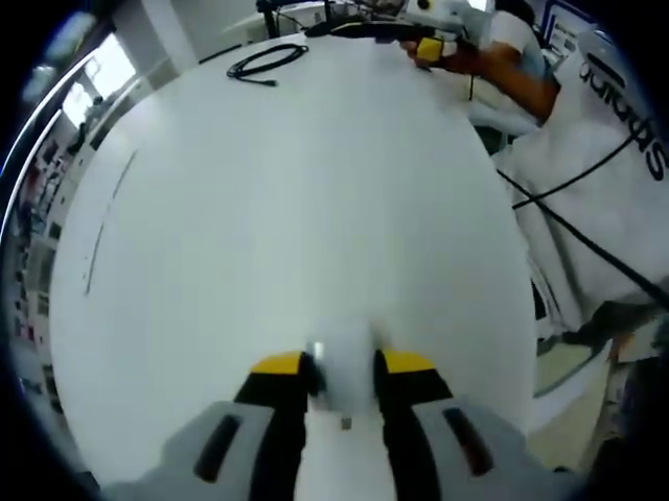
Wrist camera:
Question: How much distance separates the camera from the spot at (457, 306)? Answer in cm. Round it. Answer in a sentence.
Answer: The camera is 13 cm from the spot at (457, 306).

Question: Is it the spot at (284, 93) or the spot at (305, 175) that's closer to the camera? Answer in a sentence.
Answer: The spot at (305, 175) is nearer the lens.

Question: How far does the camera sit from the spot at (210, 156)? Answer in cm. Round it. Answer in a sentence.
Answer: The depth is 21 cm.

